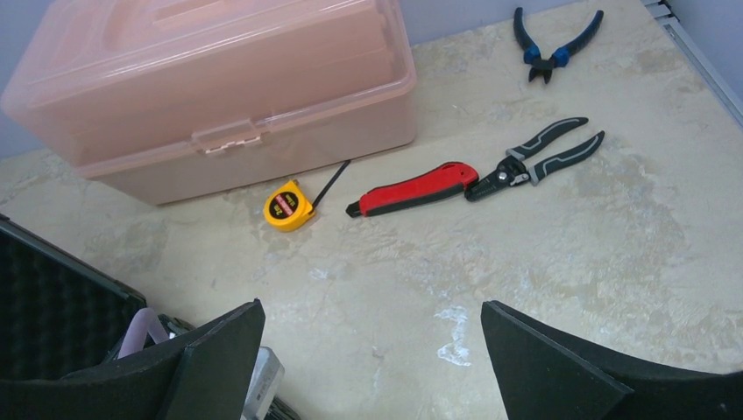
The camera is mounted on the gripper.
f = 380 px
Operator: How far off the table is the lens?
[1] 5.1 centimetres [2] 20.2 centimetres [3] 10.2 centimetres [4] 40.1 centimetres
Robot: 4
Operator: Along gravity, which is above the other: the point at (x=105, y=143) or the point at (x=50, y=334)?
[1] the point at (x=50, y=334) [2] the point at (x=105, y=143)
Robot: 2
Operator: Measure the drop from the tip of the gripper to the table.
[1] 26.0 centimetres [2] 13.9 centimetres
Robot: 1
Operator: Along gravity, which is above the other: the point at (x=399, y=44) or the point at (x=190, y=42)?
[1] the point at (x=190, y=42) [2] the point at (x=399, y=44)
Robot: 1
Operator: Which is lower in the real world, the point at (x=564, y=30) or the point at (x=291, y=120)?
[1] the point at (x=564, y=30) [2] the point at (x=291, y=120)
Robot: 1
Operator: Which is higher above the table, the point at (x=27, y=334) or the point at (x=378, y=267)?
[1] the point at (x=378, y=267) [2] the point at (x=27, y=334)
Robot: 2
